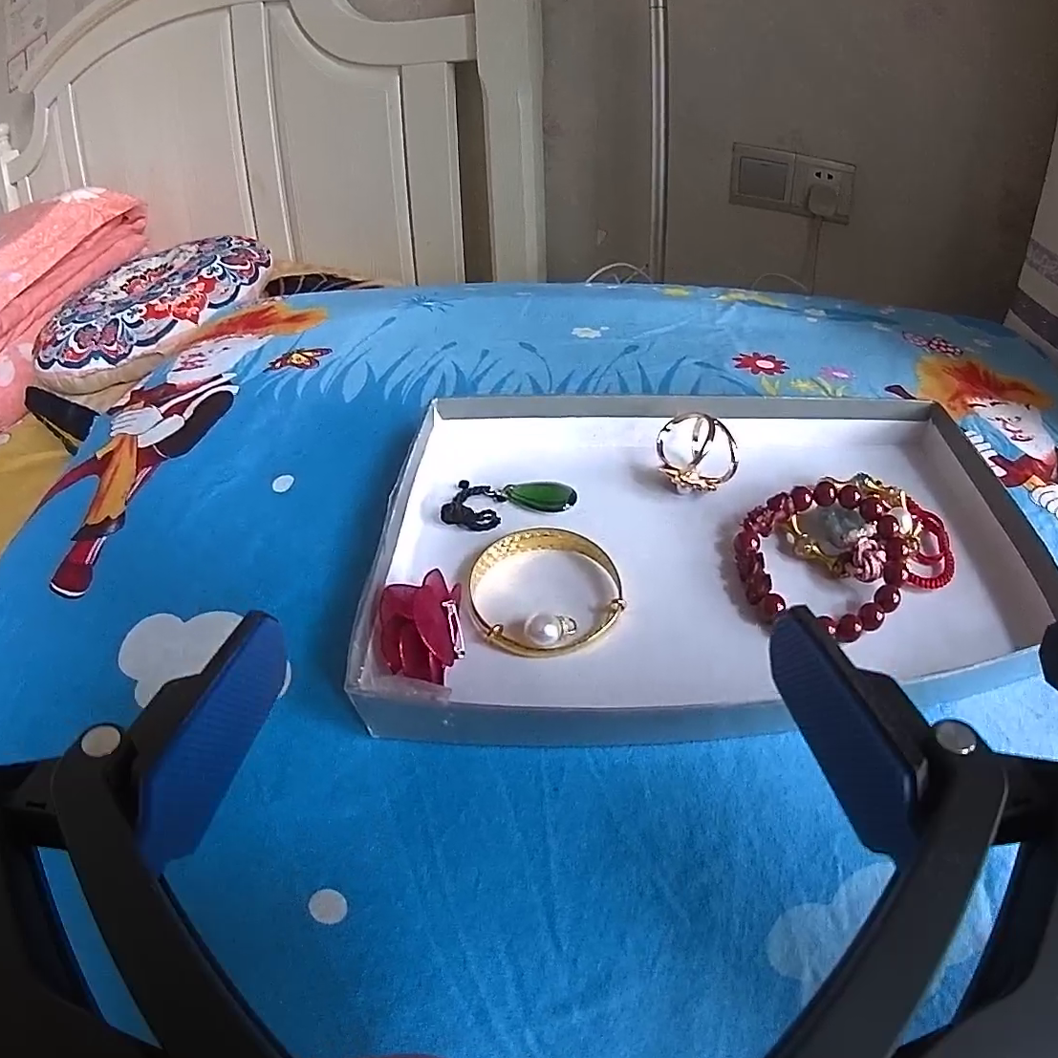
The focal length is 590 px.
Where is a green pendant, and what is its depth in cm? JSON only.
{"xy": [546, 494], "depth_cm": 27.6}
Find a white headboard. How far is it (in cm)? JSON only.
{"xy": [264, 110], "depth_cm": 79.1}
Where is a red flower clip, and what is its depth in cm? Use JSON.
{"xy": [421, 631], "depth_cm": 17.7}
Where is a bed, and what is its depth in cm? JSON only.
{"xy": [531, 874], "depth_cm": 14.7}
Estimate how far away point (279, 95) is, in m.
0.77
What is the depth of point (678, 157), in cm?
72.9
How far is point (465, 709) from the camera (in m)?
0.17
